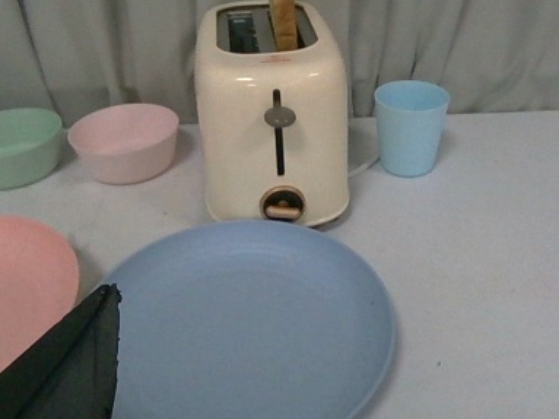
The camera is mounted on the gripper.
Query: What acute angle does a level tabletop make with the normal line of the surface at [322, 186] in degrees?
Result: ~3°
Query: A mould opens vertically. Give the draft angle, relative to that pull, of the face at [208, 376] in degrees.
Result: ~89°
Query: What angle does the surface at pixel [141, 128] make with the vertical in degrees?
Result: ~26°
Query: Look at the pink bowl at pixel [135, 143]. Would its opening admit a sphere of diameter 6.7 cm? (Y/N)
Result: Y
